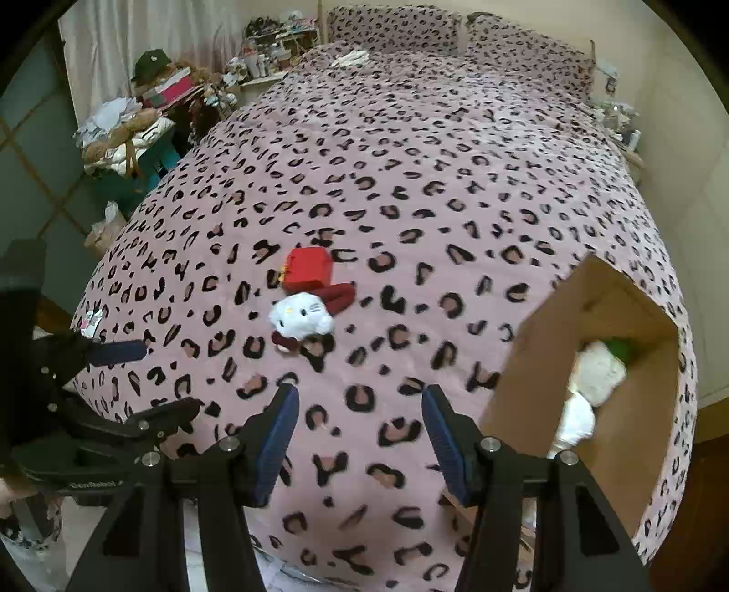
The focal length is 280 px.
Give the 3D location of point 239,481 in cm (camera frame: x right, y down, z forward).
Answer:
(-3.5, 4.8, 6.5)

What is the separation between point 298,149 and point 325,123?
0.152m

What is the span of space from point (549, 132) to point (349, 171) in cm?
66.7

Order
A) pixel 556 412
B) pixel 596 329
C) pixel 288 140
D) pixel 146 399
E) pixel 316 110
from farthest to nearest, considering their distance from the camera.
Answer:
pixel 316 110, pixel 288 140, pixel 146 399, pixel 596 329, pixel 556 412

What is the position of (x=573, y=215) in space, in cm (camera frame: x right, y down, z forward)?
(40.4, -18.7, 38.7)

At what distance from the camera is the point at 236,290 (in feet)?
1.267

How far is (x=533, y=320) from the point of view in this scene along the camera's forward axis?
27.0 cm

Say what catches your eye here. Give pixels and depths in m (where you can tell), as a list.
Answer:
- open cardboard box (537, 364): 0.204 m
- bedspread (433, 181): 0.438 m
- red box (307, 267): 0.342 m
- plush (301, 314): 0.313 m
- small white packet (88, 320)

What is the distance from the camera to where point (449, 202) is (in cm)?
41.2

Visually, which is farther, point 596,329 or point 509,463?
point 596,329

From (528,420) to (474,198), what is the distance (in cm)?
37.4

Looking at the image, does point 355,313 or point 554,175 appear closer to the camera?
point 355,313

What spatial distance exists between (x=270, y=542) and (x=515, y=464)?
33.1 cm

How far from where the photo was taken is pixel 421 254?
367 millimetres

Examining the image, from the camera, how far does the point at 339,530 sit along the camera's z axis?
23.8 cm

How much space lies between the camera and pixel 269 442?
82 mm

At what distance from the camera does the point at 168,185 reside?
0.537 m

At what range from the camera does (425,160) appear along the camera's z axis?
1.535ft
